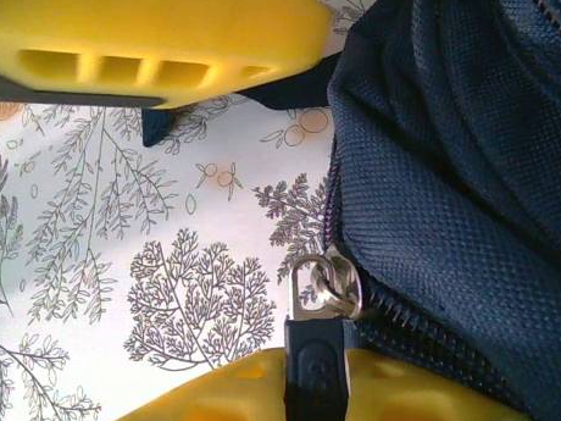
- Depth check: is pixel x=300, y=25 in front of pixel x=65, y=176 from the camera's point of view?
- Yes.
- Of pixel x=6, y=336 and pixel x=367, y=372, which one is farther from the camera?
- Pixel x=6, y=336.
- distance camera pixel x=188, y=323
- 18 cm.
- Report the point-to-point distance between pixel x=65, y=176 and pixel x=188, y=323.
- 11 cm.
